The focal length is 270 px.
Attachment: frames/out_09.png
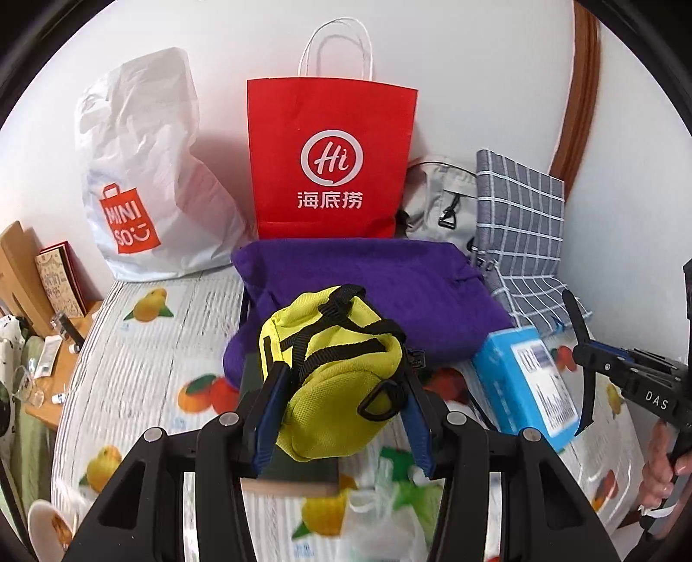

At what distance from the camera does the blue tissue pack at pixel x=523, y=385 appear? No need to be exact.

22 centimeters

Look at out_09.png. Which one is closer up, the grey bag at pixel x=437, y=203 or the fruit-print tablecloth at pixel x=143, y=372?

the fruit-print tablecloth

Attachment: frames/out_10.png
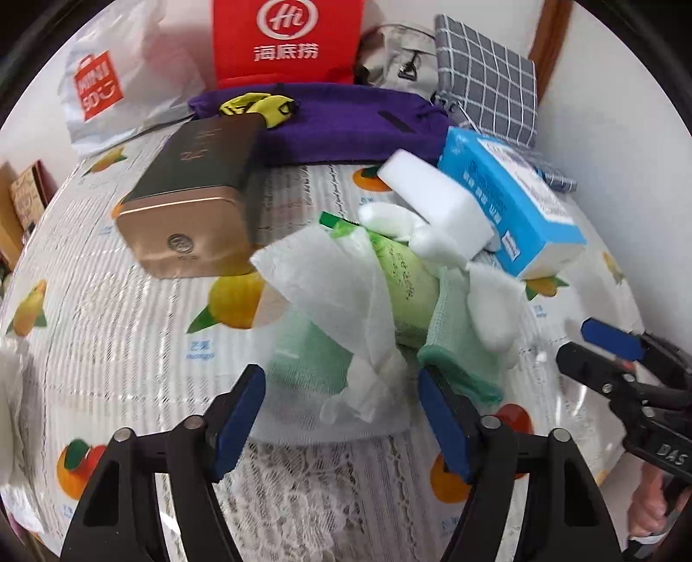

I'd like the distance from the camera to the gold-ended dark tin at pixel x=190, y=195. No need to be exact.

11 centimeters

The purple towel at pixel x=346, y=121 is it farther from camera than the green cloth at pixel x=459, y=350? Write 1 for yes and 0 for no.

1

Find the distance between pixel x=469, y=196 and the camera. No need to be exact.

13 centimeters

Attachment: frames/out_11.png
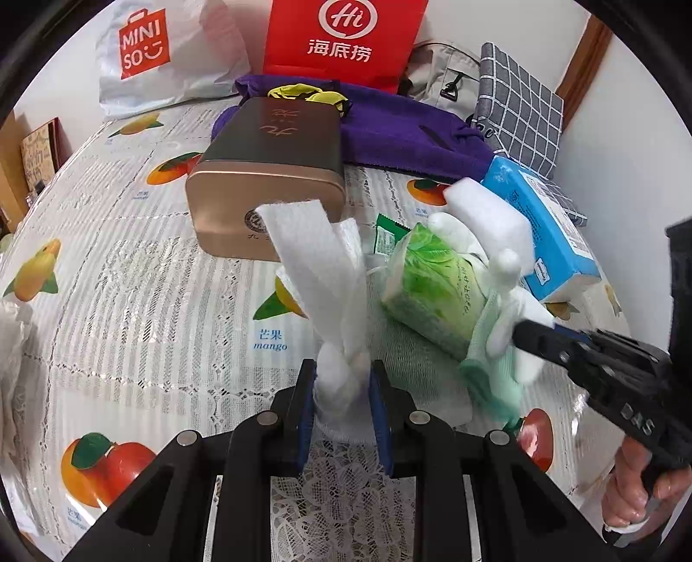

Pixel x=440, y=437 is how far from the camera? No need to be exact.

7 centimeters

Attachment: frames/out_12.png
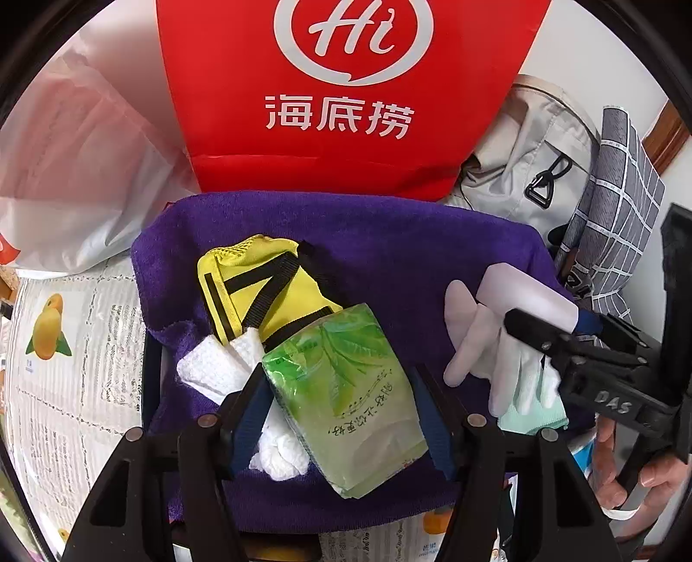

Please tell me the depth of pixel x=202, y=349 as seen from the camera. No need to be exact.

12 centimeters

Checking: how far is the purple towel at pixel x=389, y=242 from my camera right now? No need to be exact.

20 centimeters

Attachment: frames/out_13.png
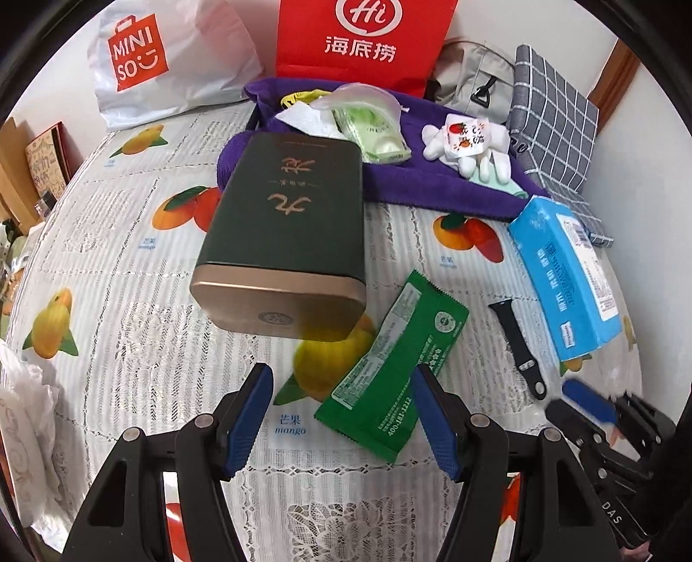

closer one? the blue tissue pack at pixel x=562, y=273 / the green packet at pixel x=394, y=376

the green packet

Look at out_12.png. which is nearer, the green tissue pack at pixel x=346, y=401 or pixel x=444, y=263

the green tissue pack at pixel x=346, y=401

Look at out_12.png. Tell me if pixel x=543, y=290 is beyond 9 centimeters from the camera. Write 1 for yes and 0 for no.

1

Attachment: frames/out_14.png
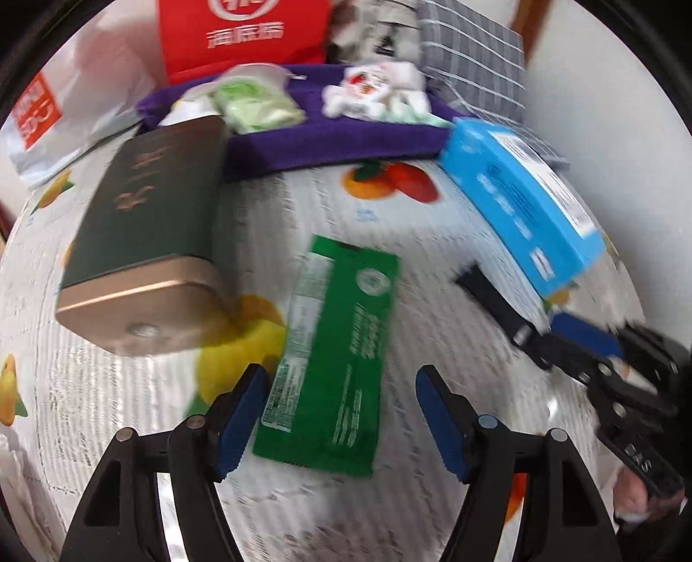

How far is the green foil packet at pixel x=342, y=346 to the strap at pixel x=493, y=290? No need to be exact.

11 centimeters

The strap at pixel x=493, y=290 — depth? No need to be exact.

16 centimeters

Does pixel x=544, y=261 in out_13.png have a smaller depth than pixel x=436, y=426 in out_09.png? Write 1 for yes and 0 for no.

0

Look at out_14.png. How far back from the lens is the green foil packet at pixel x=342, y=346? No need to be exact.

13 centimeters

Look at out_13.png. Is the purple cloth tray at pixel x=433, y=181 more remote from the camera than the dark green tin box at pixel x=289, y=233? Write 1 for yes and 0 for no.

1

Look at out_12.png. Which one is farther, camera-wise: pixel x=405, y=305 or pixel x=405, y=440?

pixel x=405, y=305

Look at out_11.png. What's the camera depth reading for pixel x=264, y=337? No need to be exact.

13 centimeters

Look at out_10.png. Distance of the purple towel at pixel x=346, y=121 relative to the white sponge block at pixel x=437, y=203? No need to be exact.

24 centimeters

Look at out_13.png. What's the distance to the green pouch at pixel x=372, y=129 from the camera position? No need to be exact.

20 centimeters

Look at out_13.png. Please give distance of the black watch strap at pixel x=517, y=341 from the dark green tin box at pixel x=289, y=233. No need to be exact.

20 centimeters

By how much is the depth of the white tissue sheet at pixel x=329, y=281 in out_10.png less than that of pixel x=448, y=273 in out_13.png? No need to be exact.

10 centimeters

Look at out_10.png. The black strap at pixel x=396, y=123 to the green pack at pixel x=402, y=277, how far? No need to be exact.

30 centimeters

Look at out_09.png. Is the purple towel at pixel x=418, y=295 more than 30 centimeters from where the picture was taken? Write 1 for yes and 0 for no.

1

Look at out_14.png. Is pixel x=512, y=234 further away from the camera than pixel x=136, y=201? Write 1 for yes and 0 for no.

1

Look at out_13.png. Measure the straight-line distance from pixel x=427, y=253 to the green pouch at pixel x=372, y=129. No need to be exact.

12 centimeters

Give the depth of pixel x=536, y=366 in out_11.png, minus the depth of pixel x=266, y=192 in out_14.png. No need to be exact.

-5 centimeters

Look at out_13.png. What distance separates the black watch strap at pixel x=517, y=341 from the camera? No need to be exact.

19 centimeters

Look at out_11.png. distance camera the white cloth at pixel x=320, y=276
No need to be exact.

10 centimeters

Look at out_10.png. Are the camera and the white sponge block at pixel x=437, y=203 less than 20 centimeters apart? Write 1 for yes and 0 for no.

1

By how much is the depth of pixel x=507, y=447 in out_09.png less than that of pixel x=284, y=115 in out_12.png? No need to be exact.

8 centimeters

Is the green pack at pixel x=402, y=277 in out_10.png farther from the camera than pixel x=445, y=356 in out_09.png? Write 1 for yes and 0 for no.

0

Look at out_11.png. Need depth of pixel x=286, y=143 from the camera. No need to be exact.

12 centimeters

